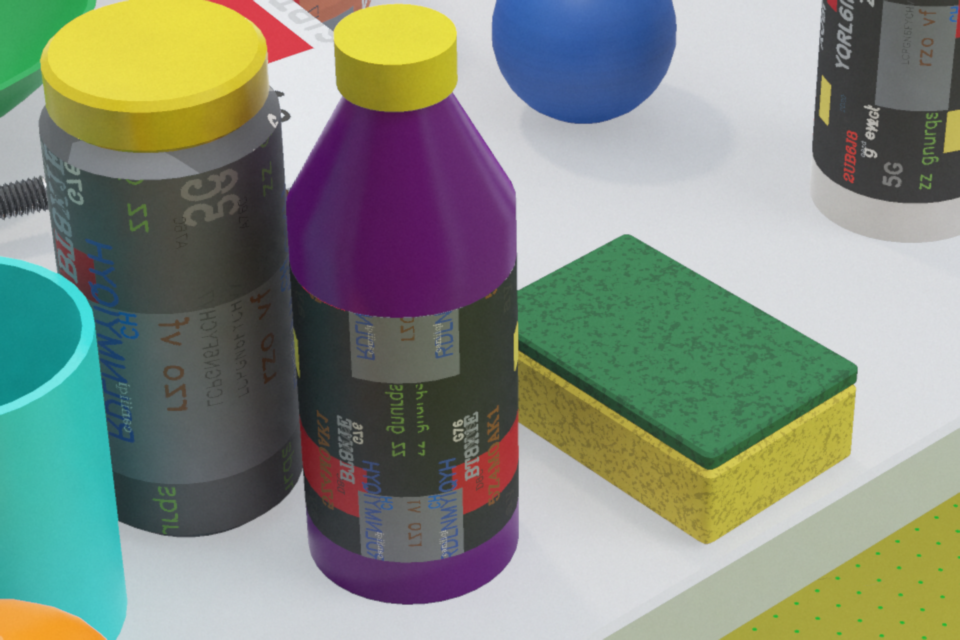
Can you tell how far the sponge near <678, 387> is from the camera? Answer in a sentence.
The camera is 739 mm from the sponge near <678, 387>.
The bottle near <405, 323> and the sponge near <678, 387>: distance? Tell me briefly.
Estimated: 107 mm.
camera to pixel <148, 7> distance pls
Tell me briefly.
697 mm or so.
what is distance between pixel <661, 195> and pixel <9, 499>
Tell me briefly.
About 299 mm apart.
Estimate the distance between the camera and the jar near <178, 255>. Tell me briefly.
680 mm, roughly.
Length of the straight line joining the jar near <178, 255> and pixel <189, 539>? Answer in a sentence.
I'd say 98 mm.
